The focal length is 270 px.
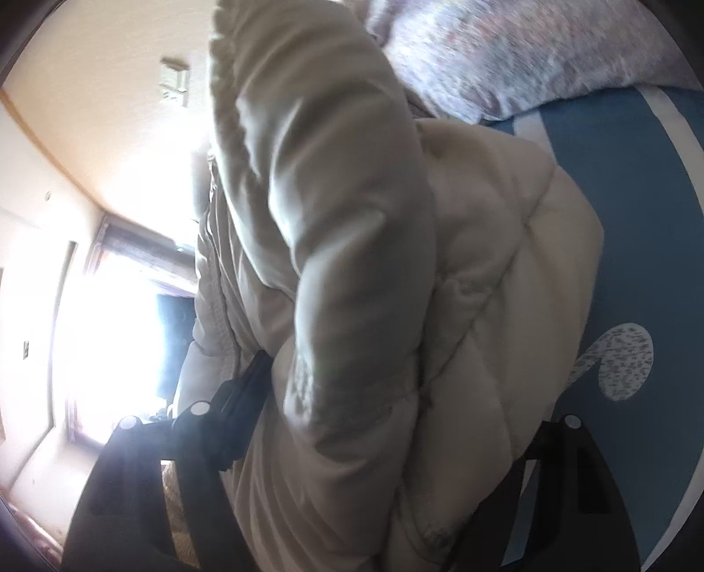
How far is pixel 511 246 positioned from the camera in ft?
0.19

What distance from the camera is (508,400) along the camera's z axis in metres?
0.05

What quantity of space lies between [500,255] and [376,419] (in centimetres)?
5.0

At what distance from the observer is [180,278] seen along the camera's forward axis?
1347 mm

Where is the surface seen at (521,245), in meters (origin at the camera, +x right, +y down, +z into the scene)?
(0.044, -0.011, 0.059)

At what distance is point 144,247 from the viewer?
128.8 cm

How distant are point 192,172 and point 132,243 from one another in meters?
0.94

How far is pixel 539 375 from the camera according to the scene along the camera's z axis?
5.3 centimetres

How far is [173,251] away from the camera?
1.38m

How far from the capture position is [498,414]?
0.173 ft

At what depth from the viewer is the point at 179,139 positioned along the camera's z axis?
0.61m

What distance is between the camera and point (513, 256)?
2.32 inches

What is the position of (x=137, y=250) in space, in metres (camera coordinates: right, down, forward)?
(-1.311, -0.223, 1.263)

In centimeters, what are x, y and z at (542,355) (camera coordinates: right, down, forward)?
(4.8, 1.7, 5.3)
